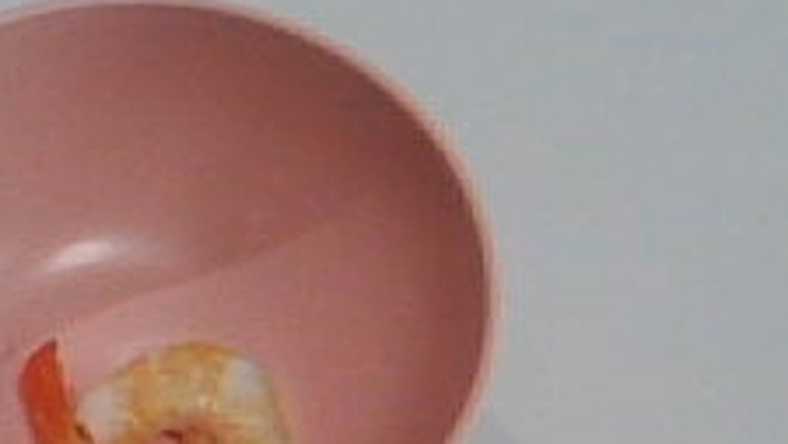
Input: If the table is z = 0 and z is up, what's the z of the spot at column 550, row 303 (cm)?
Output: 0.0
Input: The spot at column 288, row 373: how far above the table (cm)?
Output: 1.6
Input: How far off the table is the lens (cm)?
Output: 31.5
